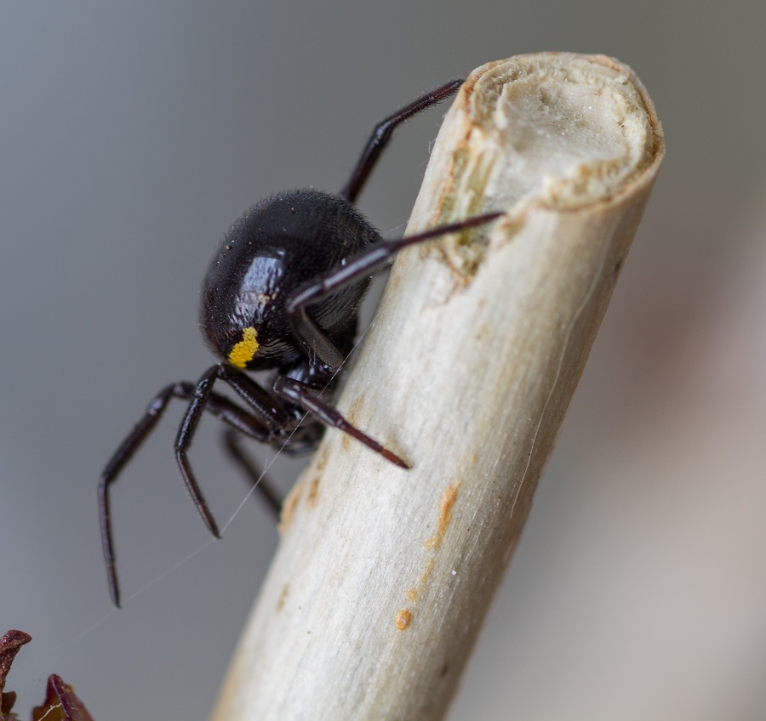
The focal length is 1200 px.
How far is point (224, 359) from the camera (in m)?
0.042
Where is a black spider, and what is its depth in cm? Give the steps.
Location: (282, 322)
Opposite edges: (111, 598), (456, 80)
Apparent span = sqrt((456 - 111)^2 + (598 - 80)^2) = 622 px
Real span: about 2.0 cm
Depth = focal length * real span / apparent span = 1200 * 2.0 / 622 = 3.9 cm
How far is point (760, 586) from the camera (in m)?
0.051
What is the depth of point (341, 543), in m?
0.031
